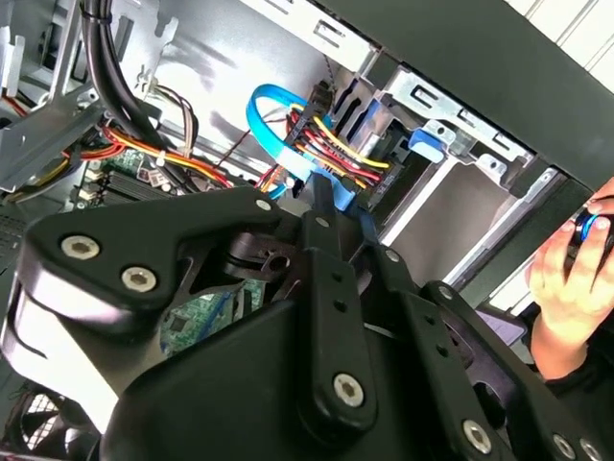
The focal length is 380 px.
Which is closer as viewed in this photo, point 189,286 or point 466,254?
point 189,286

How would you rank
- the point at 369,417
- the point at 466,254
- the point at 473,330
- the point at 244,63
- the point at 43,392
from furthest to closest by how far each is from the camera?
the point at 43,392 > the point at 244,63 > the point at 466,254 > the point at 473,330 > the point at 369,417

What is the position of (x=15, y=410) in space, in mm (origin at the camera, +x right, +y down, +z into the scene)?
(-243, 153, 315)

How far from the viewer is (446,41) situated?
14.3cm

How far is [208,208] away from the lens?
3.81 inches

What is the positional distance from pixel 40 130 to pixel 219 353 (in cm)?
19.7

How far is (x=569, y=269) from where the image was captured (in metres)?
0.40

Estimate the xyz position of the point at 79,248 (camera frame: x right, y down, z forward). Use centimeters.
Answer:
(-4.1, 0.4, 6.9)

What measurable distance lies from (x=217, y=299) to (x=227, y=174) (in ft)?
0.47

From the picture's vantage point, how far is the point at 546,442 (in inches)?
2.98

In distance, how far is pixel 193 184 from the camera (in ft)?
0.90

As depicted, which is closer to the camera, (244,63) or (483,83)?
(483,83)

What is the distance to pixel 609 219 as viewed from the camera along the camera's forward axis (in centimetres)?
37.4

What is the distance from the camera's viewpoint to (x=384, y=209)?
204mm

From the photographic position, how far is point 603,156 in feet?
0.57

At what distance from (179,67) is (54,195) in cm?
16.6

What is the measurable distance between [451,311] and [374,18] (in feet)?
0.34

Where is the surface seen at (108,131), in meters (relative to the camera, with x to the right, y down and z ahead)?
(-0.127, -0.063, 0.243)

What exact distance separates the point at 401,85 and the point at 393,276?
0.08 m

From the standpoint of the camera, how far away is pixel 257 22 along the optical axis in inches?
11.28

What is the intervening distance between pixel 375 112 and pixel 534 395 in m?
0.16

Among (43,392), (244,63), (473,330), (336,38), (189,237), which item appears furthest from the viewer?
(43,392)

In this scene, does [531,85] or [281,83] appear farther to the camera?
[281,83]
